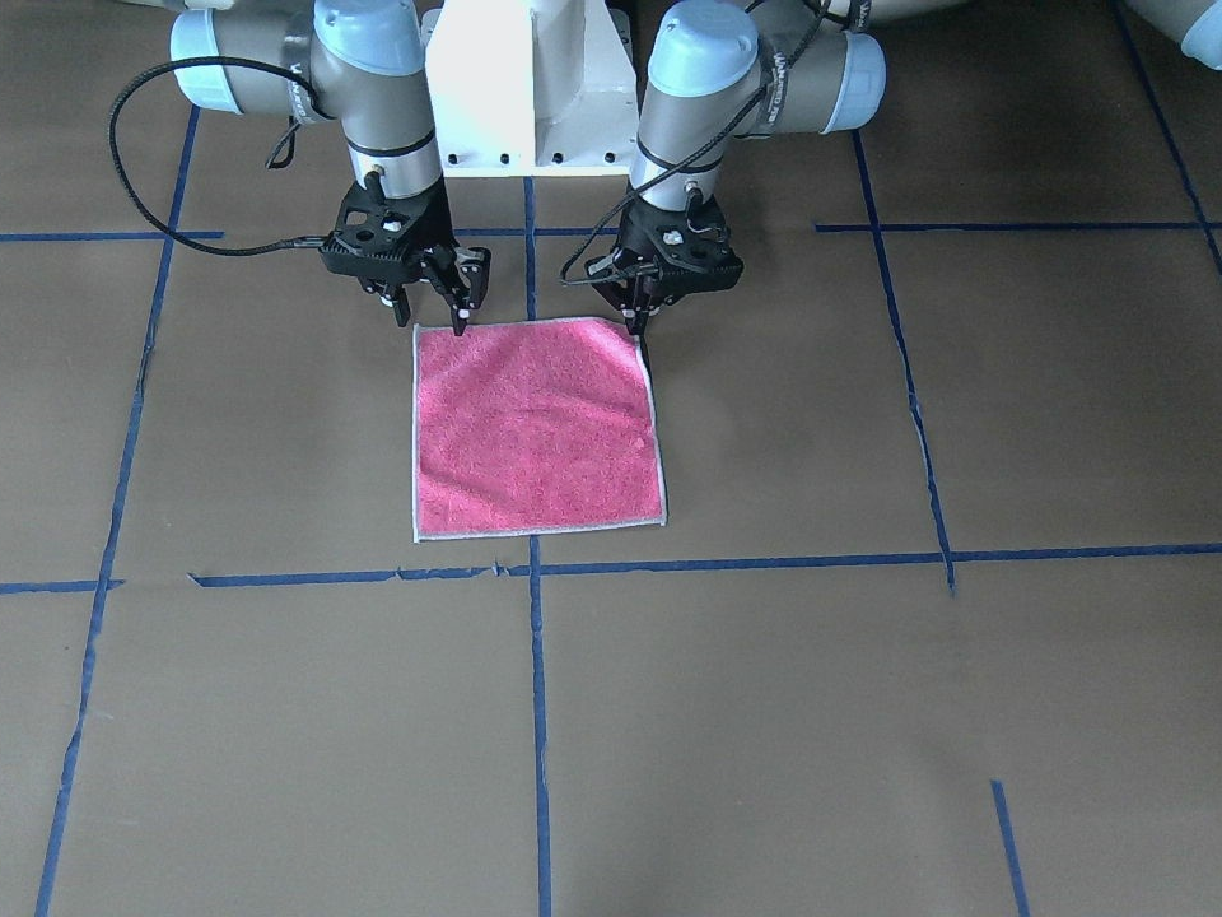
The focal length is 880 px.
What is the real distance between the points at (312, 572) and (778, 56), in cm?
60.0
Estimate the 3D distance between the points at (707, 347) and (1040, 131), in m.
0.542
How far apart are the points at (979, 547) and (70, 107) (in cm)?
113.5
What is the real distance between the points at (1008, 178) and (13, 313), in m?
1.135
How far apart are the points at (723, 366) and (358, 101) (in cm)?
44.3
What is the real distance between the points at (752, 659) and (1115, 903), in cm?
35.6
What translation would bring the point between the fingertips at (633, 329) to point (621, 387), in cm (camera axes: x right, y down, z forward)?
-1.2, 6.3, -1.2
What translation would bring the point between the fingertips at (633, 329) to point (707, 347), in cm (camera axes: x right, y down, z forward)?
8.0, 1.6, 1.9
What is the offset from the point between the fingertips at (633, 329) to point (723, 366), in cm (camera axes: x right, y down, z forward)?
9.6, 3.8, 0.7
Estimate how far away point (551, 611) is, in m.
0.816
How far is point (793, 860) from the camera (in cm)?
74.2
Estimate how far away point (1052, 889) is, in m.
0.737
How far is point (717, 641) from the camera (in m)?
0.815
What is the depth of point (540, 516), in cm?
85.1
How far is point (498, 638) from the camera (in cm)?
80.9
